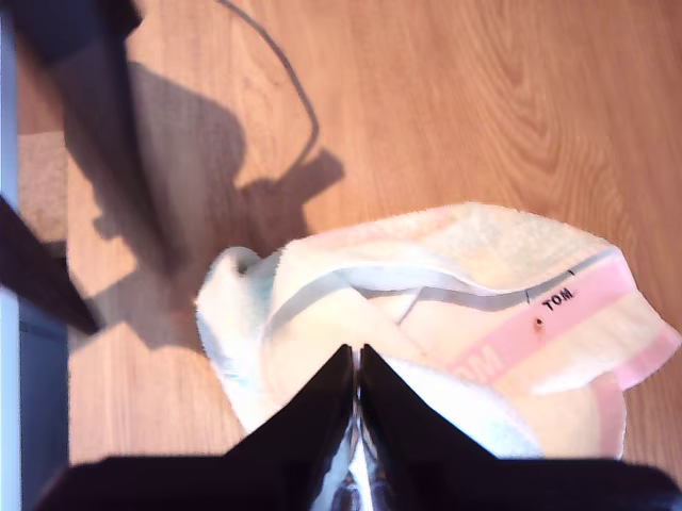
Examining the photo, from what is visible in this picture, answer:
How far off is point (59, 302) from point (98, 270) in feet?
0.503

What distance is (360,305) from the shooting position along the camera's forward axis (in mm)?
255

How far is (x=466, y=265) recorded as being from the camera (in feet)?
0.917

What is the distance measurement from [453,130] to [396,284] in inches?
4.29

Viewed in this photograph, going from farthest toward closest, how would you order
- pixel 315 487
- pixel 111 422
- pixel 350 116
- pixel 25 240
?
pixel 350 116
pixel 111 422
pixel 25 240
pixel 315 487

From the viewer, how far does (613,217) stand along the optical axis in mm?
300

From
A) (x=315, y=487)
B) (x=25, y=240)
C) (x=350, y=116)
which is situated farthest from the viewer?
(x=350, y=116)

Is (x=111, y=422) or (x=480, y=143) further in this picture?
(x=480, y=143)

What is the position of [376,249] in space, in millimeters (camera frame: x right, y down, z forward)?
(16, -5, 266)

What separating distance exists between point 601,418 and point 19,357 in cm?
31.8

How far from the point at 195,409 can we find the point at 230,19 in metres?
0.238

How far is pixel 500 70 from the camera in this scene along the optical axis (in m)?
0.316

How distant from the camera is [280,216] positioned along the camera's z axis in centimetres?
28.2

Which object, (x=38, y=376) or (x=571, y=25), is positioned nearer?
(x=38, y=376)

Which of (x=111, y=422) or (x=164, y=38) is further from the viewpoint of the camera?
(x=164, y=38)

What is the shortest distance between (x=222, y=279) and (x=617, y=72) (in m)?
0.289

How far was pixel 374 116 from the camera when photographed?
302 millimetres

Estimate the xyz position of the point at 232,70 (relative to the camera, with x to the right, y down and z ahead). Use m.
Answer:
(-0.072, -0.116, 0.301)

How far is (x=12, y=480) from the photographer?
0.243 metres

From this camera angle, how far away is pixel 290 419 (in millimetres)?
89

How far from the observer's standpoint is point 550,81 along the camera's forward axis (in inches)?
12.49

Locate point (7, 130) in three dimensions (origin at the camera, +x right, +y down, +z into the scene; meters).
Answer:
(-0.196, -0.074, 0.279)

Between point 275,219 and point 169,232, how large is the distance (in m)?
0.060
